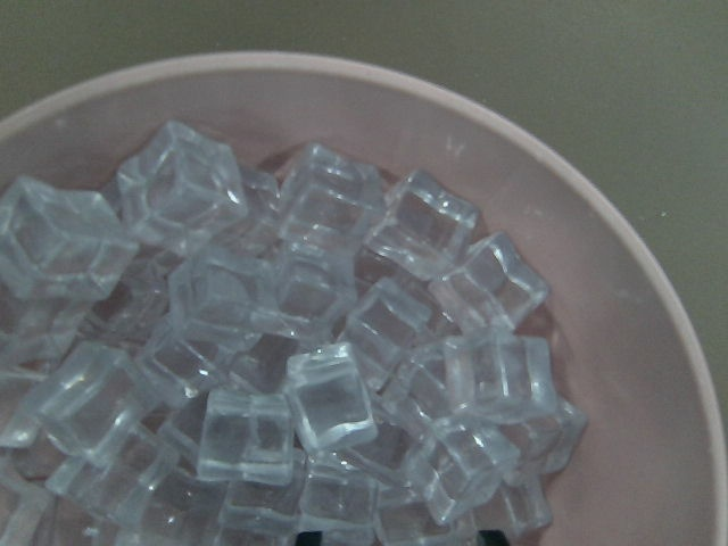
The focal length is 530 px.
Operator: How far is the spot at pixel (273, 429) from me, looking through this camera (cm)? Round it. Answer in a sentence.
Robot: The spot at pixel (273, 429) appears at a camera distance of 16 cm.
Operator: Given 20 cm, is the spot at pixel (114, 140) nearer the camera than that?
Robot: Yes.
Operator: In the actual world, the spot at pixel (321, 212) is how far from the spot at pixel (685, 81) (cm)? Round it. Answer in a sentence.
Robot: Between the spot at pixel (321, 212) and the spot at pixel (685, 81), the distance is 17 cm.
